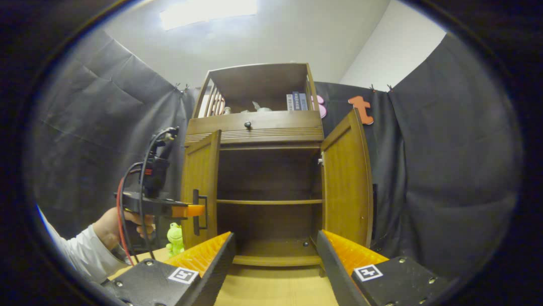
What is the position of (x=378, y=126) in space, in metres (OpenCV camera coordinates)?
(0.821, -0.250, 1.034)

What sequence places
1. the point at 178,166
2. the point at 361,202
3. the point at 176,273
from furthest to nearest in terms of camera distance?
1. the point at 178,166
2. the point at 361,202
3. the point at 176,273

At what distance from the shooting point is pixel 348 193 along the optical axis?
1.146 feet

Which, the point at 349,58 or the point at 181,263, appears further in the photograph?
the point at 349,58

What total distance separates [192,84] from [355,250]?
1668 mm

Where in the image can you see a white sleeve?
[80, 254]

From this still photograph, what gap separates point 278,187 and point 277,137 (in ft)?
1.24

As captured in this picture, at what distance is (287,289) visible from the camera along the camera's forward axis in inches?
14.66

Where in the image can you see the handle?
(196, 219)

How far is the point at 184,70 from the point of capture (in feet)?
6.23

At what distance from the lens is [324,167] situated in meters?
0.55

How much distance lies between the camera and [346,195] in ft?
1.19

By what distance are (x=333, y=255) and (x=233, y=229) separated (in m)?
0.85

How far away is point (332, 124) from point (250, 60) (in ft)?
5.75

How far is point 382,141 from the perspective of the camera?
98.4 cm

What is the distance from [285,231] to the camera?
2.616 feet

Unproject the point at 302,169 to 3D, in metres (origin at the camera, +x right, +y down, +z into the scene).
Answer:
(0.168, 0.101, 0.862)

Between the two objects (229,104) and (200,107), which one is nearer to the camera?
(200,107)

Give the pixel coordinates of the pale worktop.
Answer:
(274, 304)

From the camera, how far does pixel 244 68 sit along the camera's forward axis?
32.74 inches
